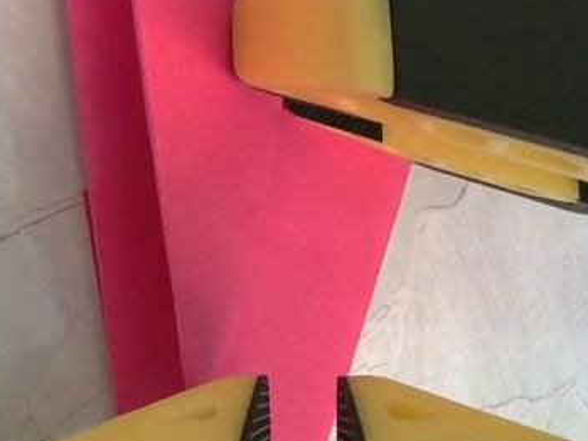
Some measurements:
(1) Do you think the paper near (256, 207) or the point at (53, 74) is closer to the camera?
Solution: The point at (53, 74)
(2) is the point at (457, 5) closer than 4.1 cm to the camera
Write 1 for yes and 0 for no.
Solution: 0
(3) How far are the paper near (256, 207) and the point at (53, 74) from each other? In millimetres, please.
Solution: ~43 mm
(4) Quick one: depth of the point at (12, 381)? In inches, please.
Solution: ~3.6 in
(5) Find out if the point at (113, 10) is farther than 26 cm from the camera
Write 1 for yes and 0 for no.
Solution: 0
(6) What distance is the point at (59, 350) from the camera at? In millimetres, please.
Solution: ~98 mm
